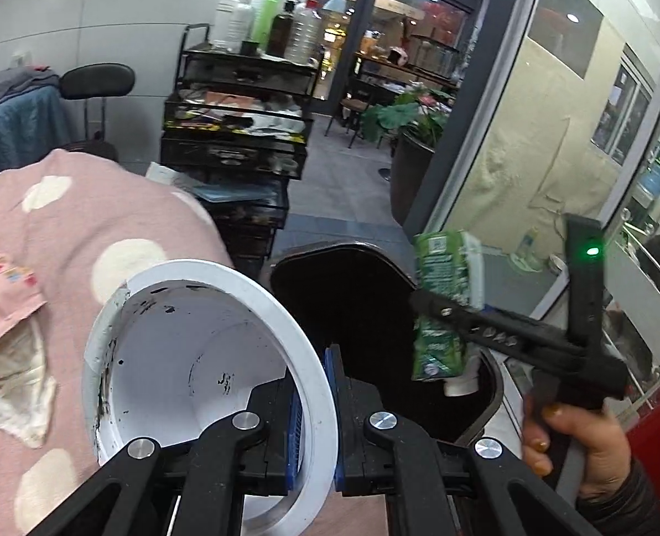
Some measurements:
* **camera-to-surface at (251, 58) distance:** 68.0 centimeters
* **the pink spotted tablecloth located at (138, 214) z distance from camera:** 28.7 centimeters
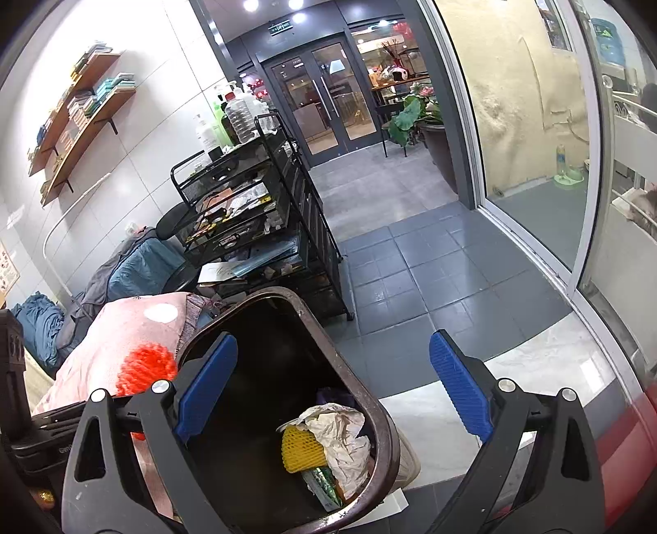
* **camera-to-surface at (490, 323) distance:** 80.0 centimeters
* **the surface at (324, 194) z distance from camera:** 276.9 centimeters
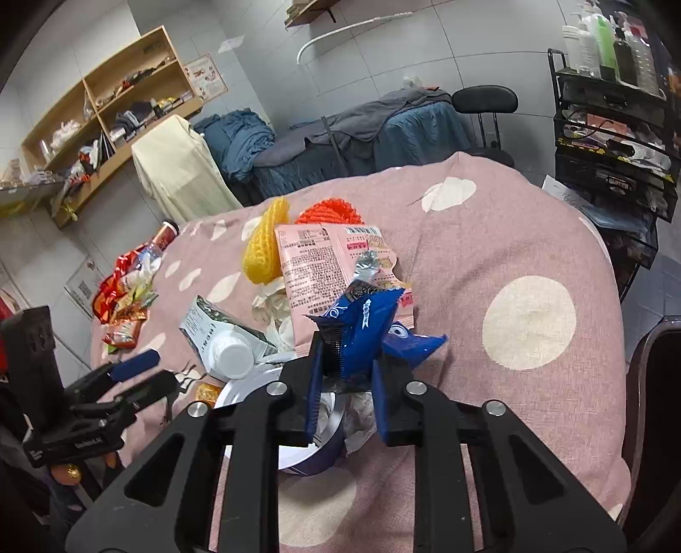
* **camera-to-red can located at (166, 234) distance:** 83.5 centimeters
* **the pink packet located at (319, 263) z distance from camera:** 20.9 centimeters
